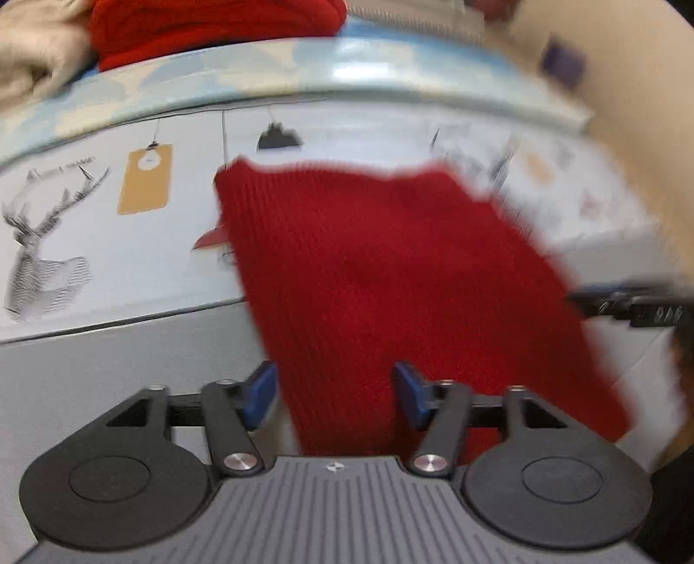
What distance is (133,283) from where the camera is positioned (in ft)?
0.809

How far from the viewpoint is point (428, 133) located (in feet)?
1.500

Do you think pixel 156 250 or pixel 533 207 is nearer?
pixel 156 250

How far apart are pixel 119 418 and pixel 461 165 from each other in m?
0.483

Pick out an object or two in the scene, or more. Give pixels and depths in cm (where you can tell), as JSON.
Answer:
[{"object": "cover", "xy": [109, 260], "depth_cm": 25.2}, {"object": "red knit garment", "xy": [390, 281]}]

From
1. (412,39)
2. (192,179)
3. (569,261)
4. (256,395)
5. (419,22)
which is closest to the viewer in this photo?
(256,395)

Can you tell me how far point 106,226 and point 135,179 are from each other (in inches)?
2.90

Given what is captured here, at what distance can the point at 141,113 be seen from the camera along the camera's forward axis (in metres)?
0.369

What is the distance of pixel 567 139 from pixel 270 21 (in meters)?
0.796

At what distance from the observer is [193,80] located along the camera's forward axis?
16.83 inches

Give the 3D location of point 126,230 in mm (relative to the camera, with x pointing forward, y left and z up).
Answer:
(271, 219, 62)

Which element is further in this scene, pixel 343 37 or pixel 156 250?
pixel 343 37

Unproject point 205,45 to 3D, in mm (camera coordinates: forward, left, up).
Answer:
(503, 294, 532)

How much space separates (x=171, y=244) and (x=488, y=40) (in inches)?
61.05

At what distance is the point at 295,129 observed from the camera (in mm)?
401

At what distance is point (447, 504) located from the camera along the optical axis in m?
0.048

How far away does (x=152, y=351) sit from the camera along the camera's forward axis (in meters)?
0.222

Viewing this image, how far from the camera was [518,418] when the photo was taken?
0.074 meters
